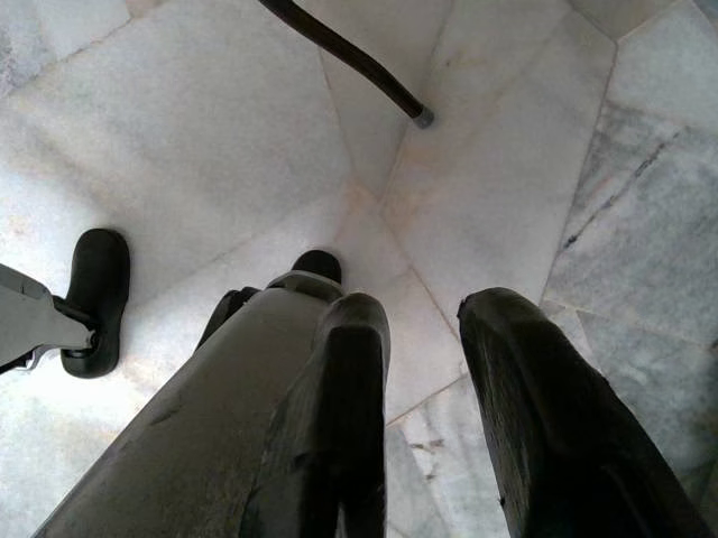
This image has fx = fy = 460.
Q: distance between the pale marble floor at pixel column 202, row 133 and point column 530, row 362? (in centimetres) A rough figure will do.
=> Somewhere around 62 cm.
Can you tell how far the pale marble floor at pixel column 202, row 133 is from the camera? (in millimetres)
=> It's roughly 604 mm from the lens.
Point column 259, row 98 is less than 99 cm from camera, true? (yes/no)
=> Yes.
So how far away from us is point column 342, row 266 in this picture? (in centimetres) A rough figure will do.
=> It's 62 cm away.
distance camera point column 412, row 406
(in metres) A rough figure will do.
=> Its depth is about 0.64 m.
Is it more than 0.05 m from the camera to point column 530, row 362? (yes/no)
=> Yes.
